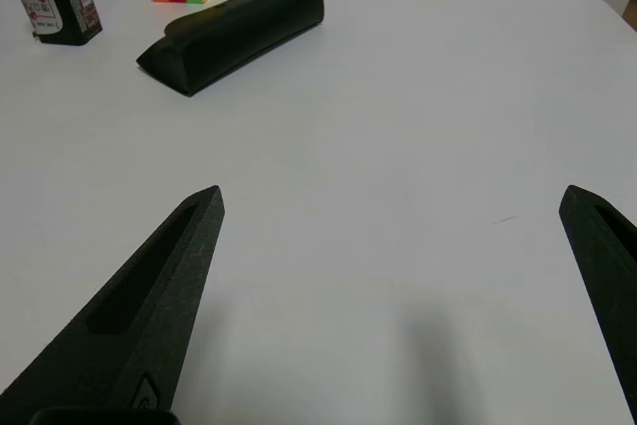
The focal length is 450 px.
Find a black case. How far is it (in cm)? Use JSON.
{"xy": [232, 35], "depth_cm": 34.4}
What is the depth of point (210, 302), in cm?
20.0
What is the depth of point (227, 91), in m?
0.345
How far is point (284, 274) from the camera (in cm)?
21.4
